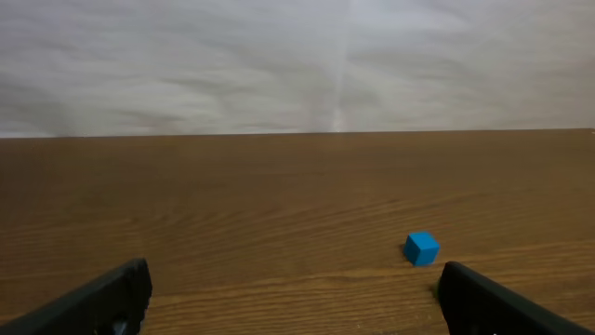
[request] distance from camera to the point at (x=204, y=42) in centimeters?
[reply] The depth is 53.7cm.
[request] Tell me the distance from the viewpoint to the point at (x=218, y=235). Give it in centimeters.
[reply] 36.8cm, roughly.
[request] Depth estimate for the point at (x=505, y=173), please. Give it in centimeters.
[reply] Depth: 57.0cm.
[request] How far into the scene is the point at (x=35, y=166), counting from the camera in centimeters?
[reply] That's 47.1cm.
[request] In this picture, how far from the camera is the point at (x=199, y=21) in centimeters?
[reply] 51.9cm.
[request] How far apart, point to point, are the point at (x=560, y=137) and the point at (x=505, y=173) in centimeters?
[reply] Best guess: 36.0cm.
